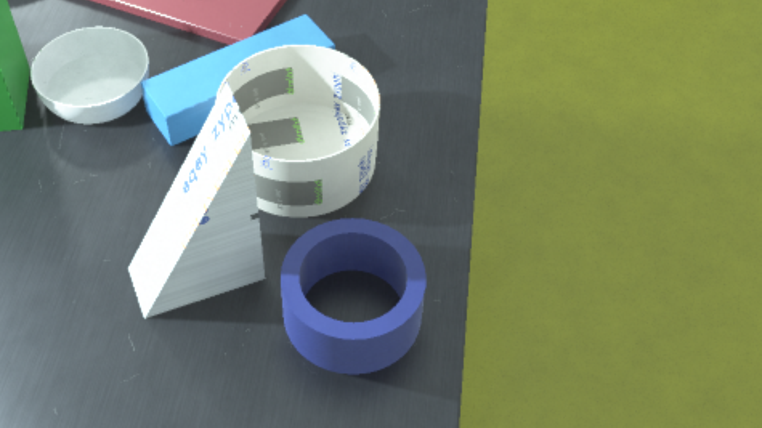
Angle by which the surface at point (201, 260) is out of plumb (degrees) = 0
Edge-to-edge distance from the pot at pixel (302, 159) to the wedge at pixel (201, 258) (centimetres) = 2.4
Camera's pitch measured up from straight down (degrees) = 38
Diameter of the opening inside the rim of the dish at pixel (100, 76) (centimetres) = 9.9
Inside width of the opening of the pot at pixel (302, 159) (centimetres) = 12.6
